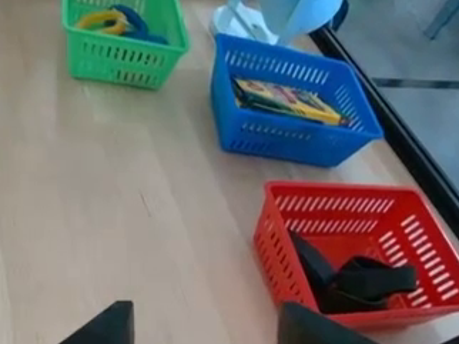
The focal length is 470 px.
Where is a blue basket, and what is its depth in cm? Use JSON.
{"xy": [261, 133], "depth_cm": 41.4}
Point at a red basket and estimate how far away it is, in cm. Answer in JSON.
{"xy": [357, 219], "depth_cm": 40.0}
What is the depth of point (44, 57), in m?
0.439
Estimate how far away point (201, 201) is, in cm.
39.2
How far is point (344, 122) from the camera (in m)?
0.455
